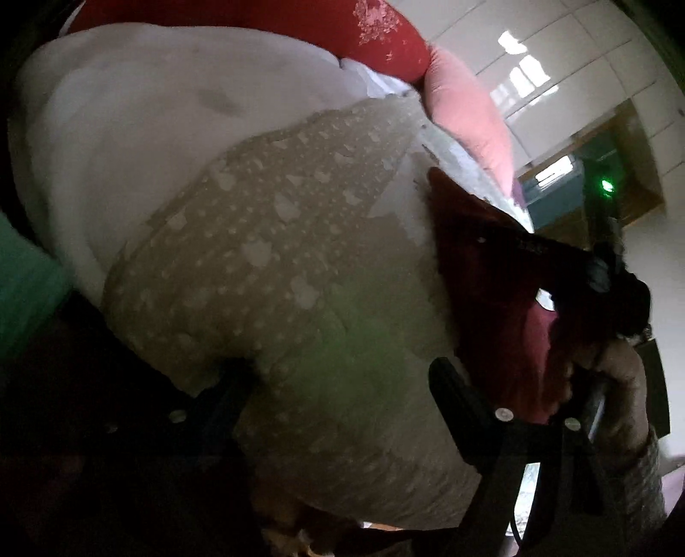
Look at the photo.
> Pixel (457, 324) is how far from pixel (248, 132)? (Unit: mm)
223 mm
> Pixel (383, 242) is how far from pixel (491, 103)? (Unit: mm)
705 mm
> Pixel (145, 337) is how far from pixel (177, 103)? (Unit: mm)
157 mm
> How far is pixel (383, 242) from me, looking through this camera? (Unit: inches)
7.5 in
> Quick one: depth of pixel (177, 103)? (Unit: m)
0.122 m
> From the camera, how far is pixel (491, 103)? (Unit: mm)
516 mm
